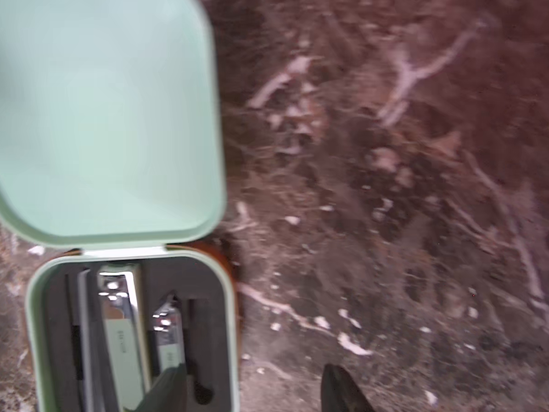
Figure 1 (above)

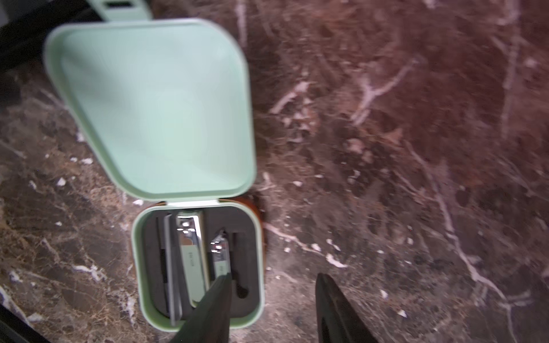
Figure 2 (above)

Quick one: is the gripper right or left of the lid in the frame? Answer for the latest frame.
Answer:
Right
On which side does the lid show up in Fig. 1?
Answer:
Left
